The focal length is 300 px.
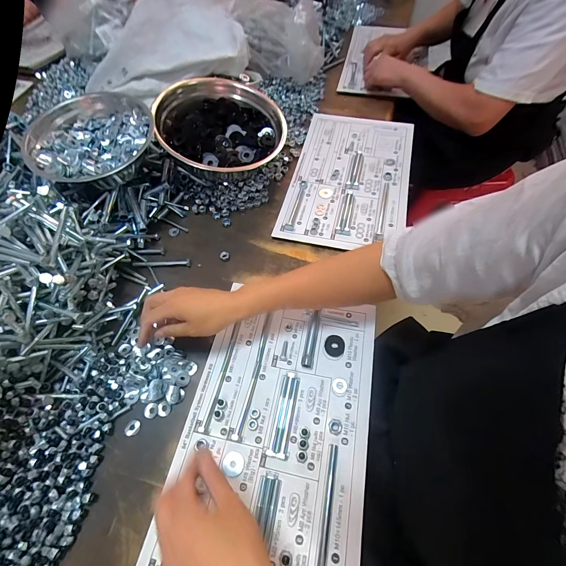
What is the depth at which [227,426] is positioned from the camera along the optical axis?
1.339ft

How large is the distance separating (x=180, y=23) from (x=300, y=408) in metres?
0.85

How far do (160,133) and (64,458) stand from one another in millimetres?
522

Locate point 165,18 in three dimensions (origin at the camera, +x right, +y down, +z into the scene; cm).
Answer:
(-27.0, -60.9, 69.7)

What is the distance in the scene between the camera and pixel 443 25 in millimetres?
844

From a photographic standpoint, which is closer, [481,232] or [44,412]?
[481,232]

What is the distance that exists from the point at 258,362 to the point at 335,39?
1057mm

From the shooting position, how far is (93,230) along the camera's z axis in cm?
46.7

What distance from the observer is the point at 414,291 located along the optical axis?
0.37 m

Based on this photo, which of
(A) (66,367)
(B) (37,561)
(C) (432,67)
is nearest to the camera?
(B) (37,561)

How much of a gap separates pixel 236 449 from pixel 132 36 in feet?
3.04

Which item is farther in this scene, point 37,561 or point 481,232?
point 37,561

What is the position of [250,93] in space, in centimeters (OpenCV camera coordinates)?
(-6.8, -39.9, 63.6)

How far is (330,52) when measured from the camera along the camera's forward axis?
939mm

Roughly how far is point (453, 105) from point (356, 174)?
26.3 cm

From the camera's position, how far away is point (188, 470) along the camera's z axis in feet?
0.96

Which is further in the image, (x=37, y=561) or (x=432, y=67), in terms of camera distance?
(x=432, y=67)

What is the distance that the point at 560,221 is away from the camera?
21.2 centimetres

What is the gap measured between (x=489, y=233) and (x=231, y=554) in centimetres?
34.2

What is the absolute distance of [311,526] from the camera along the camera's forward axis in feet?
1.15

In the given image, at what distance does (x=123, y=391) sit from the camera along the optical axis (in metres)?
0.43

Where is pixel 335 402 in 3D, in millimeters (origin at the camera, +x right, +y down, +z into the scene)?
(73, 165, 418)

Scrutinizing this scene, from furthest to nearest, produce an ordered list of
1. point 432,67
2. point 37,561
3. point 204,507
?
point 432,67 → point 37,561 → point 204,507
